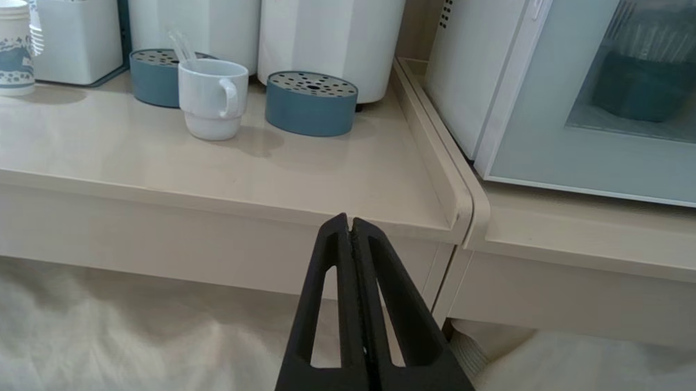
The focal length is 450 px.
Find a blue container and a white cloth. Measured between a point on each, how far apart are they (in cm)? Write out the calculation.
Blue container: at (312, 99), depth ≈ 53.9 cm
White cloth: at (99, 372), depth ≈ 67.6 cm
Offset in the image plane ≈ 48.5 cm
Depth offset = 67.6 - 53.9 = 13.7 cm
Straight-line distance = √(offset in the image plane² + depth offset²) = √(48.5² + 13.7²) = 50.4 cm
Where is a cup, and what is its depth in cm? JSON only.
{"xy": [214, 80], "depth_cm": 46.1}
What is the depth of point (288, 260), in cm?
43.7
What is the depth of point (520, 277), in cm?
43.4
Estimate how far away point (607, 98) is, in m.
0.436
